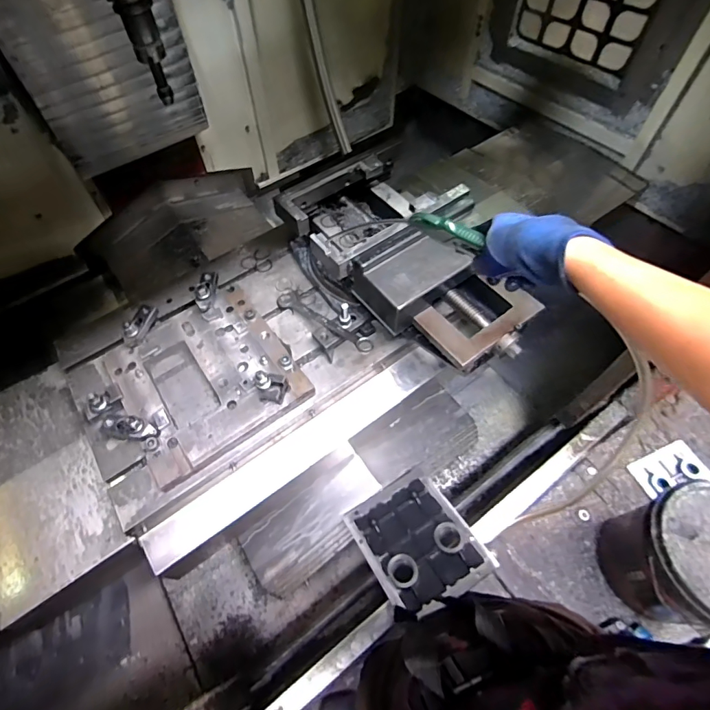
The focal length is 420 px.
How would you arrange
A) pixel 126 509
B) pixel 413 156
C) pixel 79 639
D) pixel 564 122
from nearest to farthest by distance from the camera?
1. pixel 126 509
2. pixel 79 639
3. pixel 564 122
4. pixel 413 156

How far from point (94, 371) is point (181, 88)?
854 millimetres

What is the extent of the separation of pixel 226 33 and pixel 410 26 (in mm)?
681

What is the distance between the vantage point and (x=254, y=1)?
1.143 m

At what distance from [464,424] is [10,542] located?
39.14 inches

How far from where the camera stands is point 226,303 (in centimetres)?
92.8

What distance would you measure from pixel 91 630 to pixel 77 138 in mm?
1266

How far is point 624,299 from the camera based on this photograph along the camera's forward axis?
37.5cm

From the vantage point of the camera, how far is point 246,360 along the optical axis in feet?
2.835

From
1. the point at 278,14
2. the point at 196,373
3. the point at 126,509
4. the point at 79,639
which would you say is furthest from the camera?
the point at 278,14

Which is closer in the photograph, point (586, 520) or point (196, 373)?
point (196, 373)

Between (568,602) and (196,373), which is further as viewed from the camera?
(568,602)

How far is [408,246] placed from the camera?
0.814 meters

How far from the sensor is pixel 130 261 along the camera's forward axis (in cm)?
133.4

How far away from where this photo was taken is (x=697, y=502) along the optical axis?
41.77 inches

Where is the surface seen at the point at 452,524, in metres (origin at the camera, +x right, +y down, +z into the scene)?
(0.187, 0.329, 0.884)

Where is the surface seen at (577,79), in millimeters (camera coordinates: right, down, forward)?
(657, -826, 1249)

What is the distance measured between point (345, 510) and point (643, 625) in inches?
32.50

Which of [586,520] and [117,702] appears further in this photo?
[586,520]

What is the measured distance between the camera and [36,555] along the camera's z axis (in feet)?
2.462

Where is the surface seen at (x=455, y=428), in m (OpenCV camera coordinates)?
(0.250, 0.181, 1.118)

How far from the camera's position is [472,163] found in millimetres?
1296

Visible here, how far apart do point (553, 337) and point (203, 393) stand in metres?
1.045
